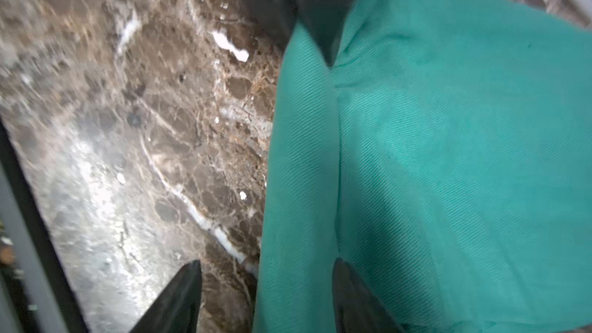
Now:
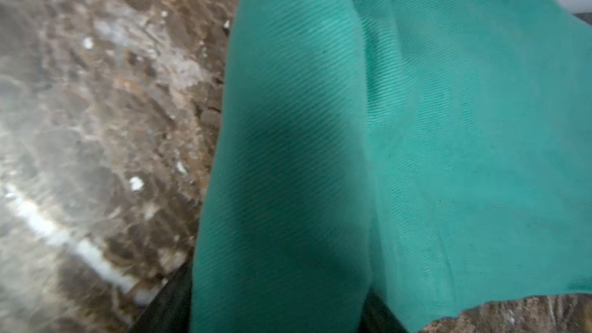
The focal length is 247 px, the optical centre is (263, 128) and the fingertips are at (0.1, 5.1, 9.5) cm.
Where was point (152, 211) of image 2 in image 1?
[252, 213]
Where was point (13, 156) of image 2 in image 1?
[186, 180]
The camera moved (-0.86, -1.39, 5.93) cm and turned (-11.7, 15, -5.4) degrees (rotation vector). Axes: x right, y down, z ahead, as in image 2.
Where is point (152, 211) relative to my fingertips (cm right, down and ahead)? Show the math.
Same point in image 1: (252, 213)
Lens distortion: small, but non-square pixels can throw off triangulation
Depth ≈ 9.1 cm
Right of the camera ≈ -4.1 cm
Down from the camera ≈ 2.8 cm
Offset = (right, down, depth) - fingertips = (-4.1, 2.8, 9.1) - (0.1, 5.1, 9.5) = (-4.2, -2.3, -0.4) cm
Between the fingers? no
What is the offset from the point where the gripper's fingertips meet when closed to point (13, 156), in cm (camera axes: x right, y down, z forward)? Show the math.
Same point in image 1: (186, 180)
Lens distortion: small
Without the rotation = (186, 180) rotated by (11.7, -15, 5.4) degrees = (106, 120)
Shift in x = 106 - 13 = 93 px
Pixels from centre = 106 - 263 = -157 px
Depth = (focal length × move right - pixels from centre × move ahead) / shift = (247 × (-0.86) - (-157) × 5.93) / 93 = (-212.42 - (-931.01)) / 93 = 718.59 / 93 = 7.7 cm
Right of the camera = (x - centre x) × depth / focal length = (13 - 263) × 7.7 / 247 = -7.8 cm
Down from the camera = (y - centre y) × depth / focal length = (156 - 128) × 7.7 / 247 = 0.9 cm
Offset = (right, down, depth) - fingertips = (-7.8, 0.9, 7.7) - (0.1, 5.1, 9.5) = (-7.9, -4.2, -1.8) cm
Between the fingers? no
